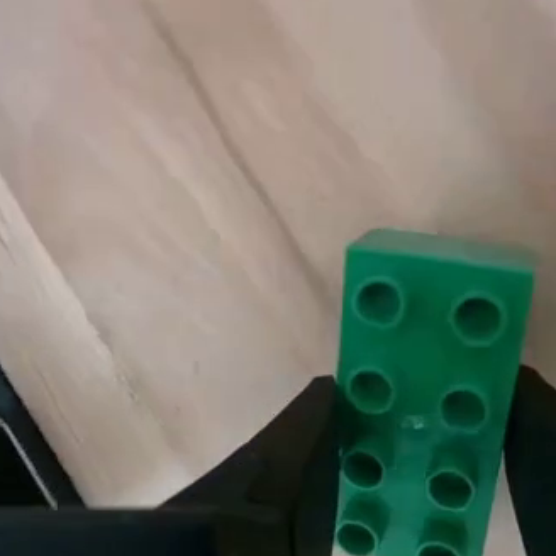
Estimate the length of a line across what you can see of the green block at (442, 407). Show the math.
True size ≈ 2.8 cm
Edges: (343, 390), (507, 419)
Size in the image = √((507 - 343)² + (419 - 390)²) = 167 px
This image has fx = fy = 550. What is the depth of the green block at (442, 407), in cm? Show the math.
Depth = focal length · true size / size in the image = 550 · 2.8 / 167 = 9.2 cm
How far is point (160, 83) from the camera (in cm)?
13.5
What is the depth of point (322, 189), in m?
0.125
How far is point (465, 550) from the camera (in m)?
0.099
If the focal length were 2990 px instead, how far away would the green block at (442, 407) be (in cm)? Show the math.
Depth = focal length · true size / size in the image = 2990 · 2.8 / 167 = 50.1 cm
